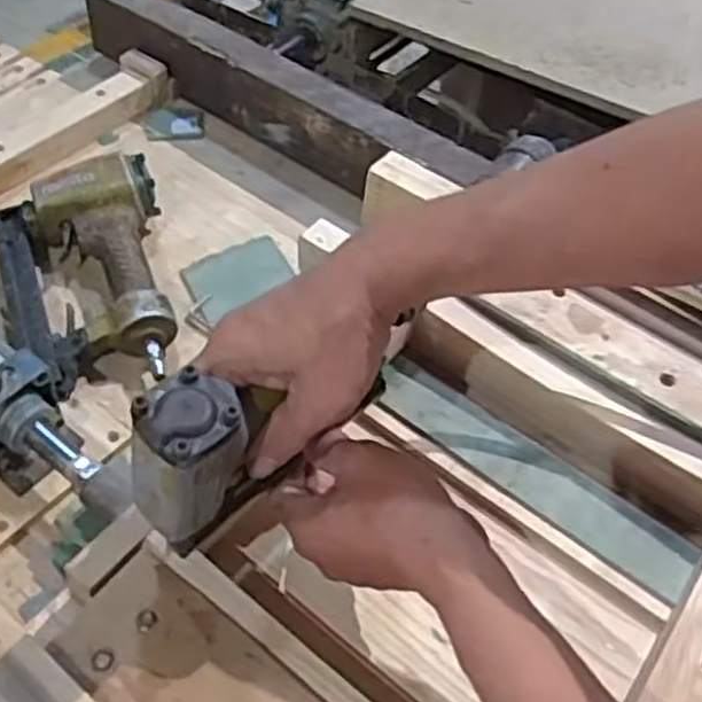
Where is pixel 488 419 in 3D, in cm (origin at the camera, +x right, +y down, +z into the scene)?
(10.1, 4.9, 65.9)

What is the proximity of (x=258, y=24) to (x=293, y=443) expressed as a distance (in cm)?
68.8

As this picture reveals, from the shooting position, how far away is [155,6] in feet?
2.86

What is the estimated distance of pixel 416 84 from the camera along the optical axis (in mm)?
965

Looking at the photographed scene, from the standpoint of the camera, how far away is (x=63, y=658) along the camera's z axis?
473 mm

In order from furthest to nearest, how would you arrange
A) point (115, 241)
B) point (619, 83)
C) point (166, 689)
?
1. point (619, 83)
2. point (115, 241)
3. point (166, 689)

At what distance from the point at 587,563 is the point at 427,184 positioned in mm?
328

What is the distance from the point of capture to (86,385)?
671mm

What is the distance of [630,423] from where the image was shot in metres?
0.62

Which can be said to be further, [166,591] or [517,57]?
[517,57]

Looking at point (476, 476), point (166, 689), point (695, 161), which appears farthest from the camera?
point (476, 476)

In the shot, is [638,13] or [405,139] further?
[638,13]

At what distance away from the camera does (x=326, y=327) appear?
429 mm

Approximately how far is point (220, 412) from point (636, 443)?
12.67 inches

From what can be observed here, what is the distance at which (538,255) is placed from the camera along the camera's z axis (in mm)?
424

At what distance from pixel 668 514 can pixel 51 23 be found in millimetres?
2448

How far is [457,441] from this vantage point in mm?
640

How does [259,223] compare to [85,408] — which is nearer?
[85,408]

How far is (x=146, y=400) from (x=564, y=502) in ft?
1.08

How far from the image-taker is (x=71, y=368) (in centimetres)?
65.9

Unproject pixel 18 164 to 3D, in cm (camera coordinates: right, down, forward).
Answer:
(-31.2, -17.5, 78.3)

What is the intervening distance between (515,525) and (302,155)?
42.0cm

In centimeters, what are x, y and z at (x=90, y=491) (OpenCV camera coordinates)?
(-16.8, 8.9, 55.5)
